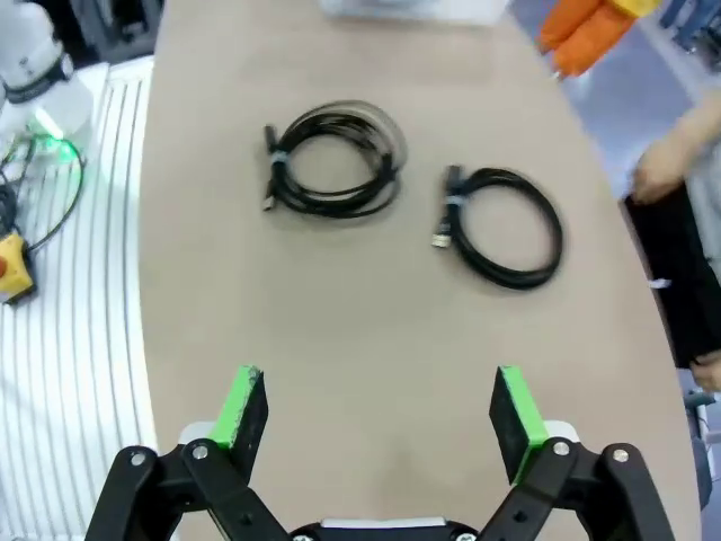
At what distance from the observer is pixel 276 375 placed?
1.150ft

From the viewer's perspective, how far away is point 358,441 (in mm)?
340

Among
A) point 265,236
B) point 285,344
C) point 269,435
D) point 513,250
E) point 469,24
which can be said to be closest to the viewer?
point 269,435

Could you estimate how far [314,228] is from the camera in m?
0.403

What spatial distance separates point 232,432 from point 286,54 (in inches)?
20.38

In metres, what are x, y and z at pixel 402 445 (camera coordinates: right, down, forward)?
(0.036, 0.147, 0.343)

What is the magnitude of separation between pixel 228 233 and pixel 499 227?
0.289 m

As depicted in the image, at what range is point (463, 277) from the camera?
406 millimetres

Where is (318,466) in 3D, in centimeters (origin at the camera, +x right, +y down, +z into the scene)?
(-3.9, 16.1, 32.8)

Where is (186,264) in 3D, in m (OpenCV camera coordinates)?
(-0.173, -0.016, 0.374)

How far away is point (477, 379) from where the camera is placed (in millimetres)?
372

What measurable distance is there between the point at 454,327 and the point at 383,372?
8.3 centimetres

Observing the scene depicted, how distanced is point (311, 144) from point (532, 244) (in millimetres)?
271

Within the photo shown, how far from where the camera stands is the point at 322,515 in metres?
0.312

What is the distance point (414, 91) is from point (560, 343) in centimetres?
35.3

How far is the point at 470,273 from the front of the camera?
40.9 centimetres

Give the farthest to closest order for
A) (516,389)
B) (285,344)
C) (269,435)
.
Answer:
(285,344)
(269,435)
(516,389)

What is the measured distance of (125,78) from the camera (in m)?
0.626

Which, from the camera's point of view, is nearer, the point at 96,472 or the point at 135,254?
the point at 96,472

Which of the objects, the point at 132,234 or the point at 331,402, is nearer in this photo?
the point at 331,402

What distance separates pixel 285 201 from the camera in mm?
401

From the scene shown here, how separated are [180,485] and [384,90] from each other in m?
0.495

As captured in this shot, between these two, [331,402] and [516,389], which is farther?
[331,402]
